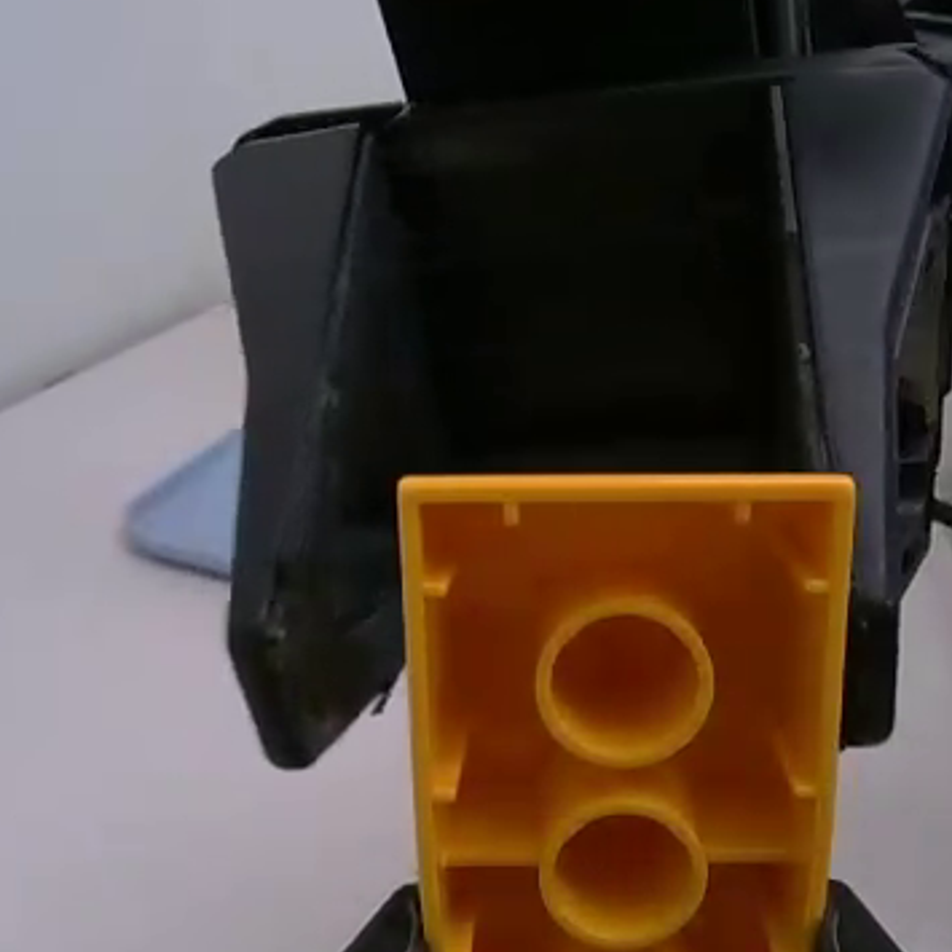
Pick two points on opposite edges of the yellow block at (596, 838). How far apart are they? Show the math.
Actual size ≈ 3.2 cm
Edge pixels: (419, 838), (829, 838)
Size in pixels = 829 − 419 = 410 px
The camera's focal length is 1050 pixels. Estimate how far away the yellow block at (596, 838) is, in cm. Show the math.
Depth = focal length × actual size / size in pixels = 1050 × 3.2 / 410 = 8.2 cm
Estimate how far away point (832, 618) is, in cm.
7.8
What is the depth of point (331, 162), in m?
0.12
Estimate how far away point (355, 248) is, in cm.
11.2
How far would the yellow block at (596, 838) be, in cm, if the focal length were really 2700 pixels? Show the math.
Depth = focal length × actual size / size in pixels = 2700 × 3.2 / 410 = 21.1 cm
